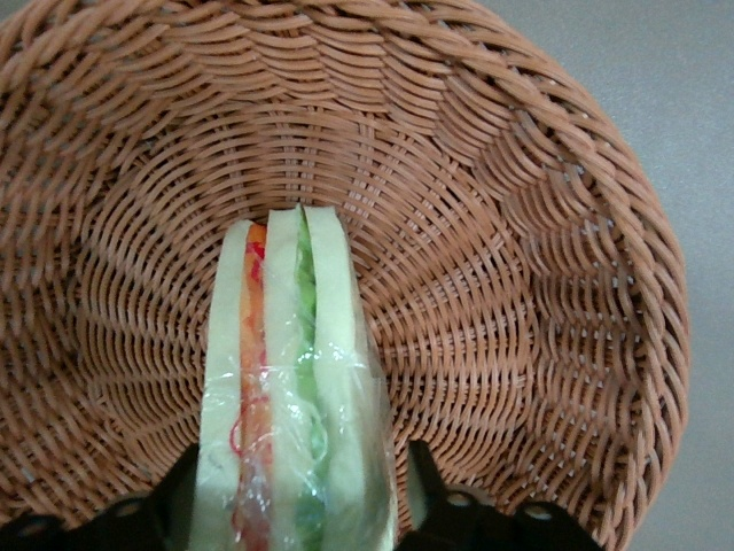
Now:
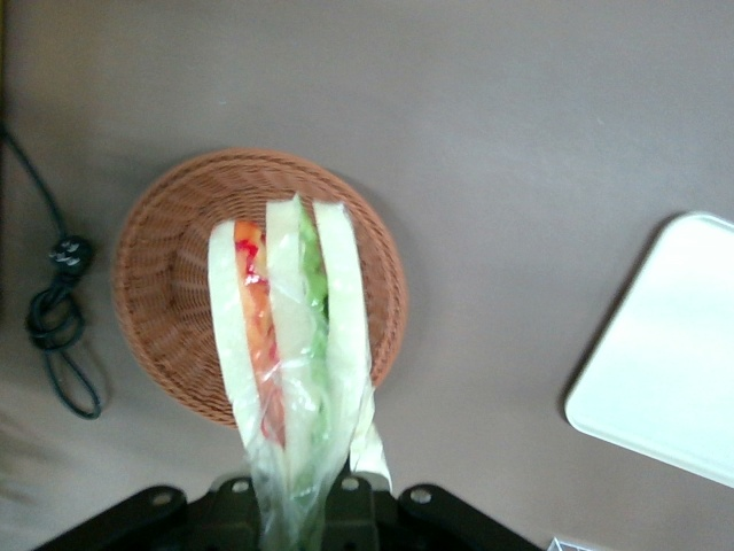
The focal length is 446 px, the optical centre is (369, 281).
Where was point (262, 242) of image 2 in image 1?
moved
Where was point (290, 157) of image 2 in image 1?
out of view
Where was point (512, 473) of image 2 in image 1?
out of view
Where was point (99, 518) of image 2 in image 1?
on the gripper
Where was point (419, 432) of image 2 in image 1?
out of view
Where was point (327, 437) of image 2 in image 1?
out of view
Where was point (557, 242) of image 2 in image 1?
out of view
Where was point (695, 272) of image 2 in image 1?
out of view
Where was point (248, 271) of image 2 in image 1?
moved
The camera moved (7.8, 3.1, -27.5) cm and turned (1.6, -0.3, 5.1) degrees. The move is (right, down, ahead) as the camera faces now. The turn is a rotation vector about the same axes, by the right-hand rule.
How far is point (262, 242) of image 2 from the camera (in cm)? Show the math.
In image 1: it moved, so can't triangulate
Depth ≈ 15.4 cm
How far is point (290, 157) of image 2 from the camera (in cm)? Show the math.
In image 1: out of view, so can't triangulate
Depth ≈ 40.1 cm
